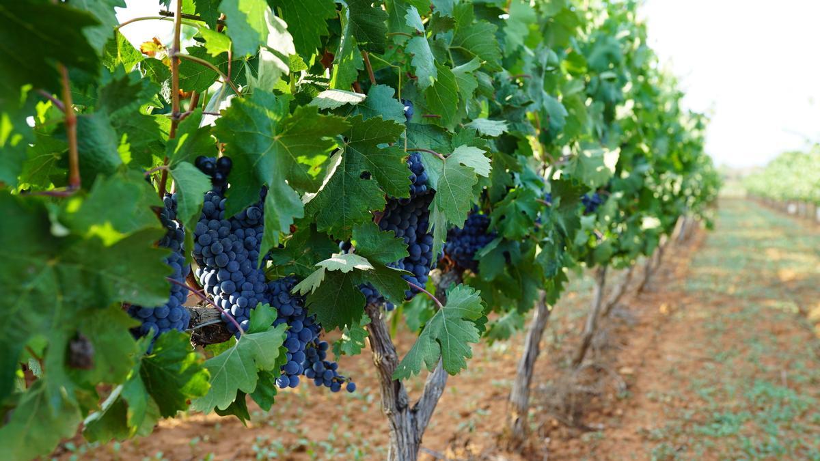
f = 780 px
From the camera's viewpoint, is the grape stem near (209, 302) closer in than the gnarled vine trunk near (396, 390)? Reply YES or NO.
YES
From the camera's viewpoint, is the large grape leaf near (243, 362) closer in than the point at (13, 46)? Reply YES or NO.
NO
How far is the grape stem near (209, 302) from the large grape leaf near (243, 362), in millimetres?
around 67 mm
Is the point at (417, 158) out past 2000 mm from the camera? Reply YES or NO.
NO
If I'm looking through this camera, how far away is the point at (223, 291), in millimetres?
around 791 mm
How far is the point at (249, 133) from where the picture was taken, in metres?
around 0.679 m
